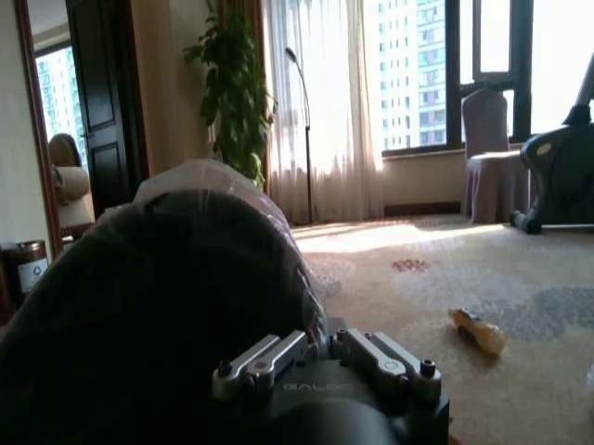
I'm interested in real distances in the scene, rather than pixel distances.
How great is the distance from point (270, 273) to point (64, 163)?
466.6 cm

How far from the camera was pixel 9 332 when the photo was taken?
0.174 m

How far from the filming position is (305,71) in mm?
3312

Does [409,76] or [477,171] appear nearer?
[477,171]

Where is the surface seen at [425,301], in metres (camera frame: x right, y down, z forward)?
(0.528, 0.230, 1.264)

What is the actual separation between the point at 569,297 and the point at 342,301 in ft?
2.882

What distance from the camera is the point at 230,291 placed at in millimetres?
210

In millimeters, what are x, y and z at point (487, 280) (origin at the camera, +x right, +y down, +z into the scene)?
(874, 180, 1394)

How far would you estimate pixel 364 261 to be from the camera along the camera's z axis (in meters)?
1.859

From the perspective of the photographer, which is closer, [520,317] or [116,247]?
[116,247]

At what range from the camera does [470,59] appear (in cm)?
296.7

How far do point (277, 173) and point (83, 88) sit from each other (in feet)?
6.830

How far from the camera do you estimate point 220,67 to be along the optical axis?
2.746m

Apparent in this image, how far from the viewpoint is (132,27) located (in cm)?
272.8

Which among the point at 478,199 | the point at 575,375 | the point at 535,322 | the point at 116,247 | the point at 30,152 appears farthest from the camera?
the point at 478,199

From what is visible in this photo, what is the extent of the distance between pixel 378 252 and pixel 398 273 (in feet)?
1.393

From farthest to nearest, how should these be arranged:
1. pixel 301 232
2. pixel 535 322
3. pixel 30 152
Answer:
pixel 301 232 → pixel 30 152 → pixel 535 322

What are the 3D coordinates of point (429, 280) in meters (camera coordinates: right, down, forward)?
(0.634, 0.190, 1.473)

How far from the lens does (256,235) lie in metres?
0.214

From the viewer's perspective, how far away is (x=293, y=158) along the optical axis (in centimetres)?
349.1

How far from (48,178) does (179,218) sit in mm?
2499

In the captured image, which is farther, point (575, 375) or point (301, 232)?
point (301, 232)

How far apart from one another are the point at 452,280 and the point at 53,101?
217.84 inches
